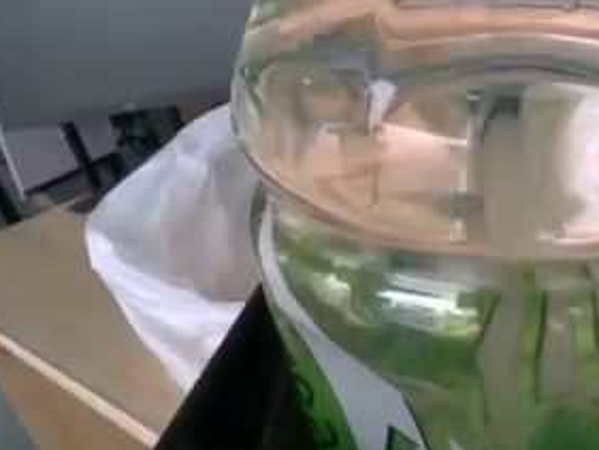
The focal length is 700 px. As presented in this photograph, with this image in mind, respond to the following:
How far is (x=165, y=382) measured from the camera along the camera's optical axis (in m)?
0.524

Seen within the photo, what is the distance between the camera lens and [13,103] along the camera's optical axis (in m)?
1.100

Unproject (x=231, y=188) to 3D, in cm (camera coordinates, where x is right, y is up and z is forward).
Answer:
(-4.6, 2.5, 52.8)

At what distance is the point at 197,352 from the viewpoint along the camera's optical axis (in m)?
0.405

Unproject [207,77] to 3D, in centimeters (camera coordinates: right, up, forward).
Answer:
(-10.8, 18.2, 92.3)

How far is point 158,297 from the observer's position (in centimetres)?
42.8

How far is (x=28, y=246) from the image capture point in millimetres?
960

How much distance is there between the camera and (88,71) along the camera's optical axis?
102.7cm

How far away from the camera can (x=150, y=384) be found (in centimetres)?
52.7

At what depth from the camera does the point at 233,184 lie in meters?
0.528

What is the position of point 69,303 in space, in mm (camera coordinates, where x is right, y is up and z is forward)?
(-215, -78, 725)

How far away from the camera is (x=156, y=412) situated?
0.490m
